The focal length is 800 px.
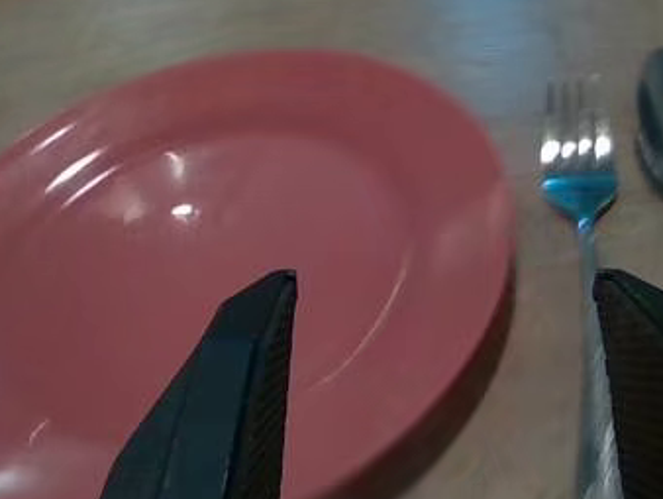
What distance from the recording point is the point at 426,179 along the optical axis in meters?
0.24

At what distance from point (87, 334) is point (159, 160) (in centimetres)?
7.6

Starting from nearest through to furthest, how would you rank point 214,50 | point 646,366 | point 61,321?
point 646,366
point 61,321
point 214,50

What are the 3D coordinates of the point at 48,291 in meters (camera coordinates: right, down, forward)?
(-0.090, 0.013, 0.256)

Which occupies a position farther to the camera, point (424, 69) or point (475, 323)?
point (424, 69)

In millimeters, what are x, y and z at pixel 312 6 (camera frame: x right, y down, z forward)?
(-9, -115, 369)

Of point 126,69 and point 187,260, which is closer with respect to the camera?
point 187,260

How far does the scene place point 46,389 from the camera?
22.6 cm

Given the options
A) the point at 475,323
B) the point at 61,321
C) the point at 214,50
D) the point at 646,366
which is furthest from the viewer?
the point at 214,50

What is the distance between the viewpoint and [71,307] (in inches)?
9.88

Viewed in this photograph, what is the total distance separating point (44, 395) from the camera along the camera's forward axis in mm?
224

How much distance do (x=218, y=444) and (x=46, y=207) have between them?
0.23 meters

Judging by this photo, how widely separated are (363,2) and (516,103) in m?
0.11

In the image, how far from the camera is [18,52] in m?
0.40

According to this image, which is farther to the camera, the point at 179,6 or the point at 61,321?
the point at 179,6

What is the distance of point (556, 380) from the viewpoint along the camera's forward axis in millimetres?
192

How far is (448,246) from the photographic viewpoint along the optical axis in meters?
0.21

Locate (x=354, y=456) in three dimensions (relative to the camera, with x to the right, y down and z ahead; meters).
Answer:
(0.005, 0.045, 0.177)

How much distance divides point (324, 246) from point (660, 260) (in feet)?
0.31

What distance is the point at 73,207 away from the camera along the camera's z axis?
0.926ft

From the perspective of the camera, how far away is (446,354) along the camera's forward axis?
19.0cm

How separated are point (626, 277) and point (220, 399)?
0.173 feet

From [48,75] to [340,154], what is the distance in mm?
188
